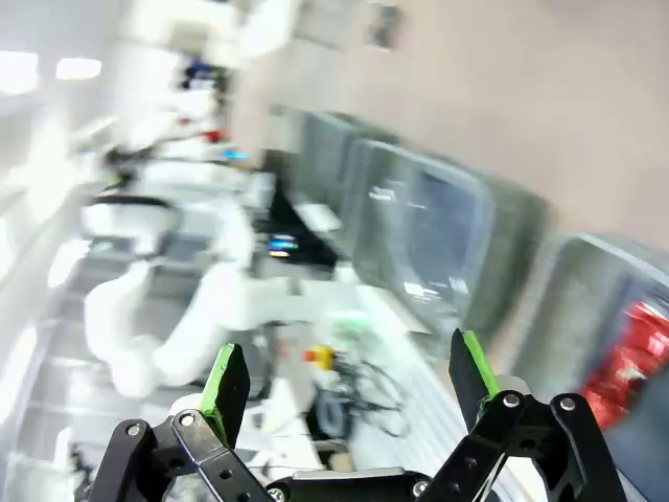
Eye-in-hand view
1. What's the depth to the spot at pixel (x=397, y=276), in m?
The spot at pixel (x=397, y=276) sits about 0.642 meters away.
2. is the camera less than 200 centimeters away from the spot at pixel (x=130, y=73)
No
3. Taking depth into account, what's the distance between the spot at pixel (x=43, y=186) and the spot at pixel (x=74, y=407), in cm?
Around 194.3 centimeters, point to point.
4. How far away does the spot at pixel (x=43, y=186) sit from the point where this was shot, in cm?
Maybe 269.4 centimeters.
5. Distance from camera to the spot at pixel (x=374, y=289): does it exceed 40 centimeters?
Yes
